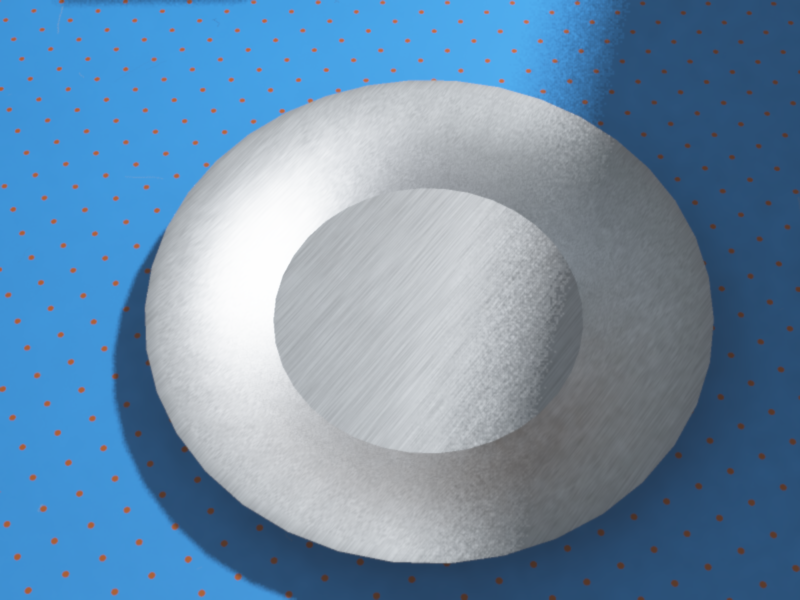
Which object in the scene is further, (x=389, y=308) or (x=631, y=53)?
(x=631, y=53)

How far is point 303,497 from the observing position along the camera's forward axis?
31.8cm

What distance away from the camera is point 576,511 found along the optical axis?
313mm

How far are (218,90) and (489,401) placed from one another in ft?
0.482

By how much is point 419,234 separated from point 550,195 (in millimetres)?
42

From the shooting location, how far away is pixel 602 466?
321 millimetres

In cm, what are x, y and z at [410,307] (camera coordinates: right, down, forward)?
(0.3, 0.2, 35.8)

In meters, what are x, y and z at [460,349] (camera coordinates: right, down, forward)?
(0.017, 0.014, 0.351)

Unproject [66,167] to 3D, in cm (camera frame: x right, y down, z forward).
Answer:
(-10.7, -4.2, 39.3)

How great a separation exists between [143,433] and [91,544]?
34mm

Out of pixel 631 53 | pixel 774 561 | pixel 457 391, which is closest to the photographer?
pixel 774 561

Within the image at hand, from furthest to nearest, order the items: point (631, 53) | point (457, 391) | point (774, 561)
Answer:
1. point (631, 53)
2. point (457, 391)
3. point (774, 561)

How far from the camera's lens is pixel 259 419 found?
13.09 inches

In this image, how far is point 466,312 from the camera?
357 millimetres

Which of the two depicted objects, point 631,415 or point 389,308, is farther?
point 389,308

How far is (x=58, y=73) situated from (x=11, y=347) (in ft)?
0.350

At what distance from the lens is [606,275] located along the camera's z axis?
1.175 ft

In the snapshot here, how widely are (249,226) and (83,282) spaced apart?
5.3 cm

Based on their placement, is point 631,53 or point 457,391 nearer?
point 457,391

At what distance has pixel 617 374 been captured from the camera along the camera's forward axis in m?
0.339

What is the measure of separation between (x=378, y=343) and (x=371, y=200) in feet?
0.168

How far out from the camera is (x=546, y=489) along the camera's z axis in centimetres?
31.9

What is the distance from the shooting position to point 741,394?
0.346 meters
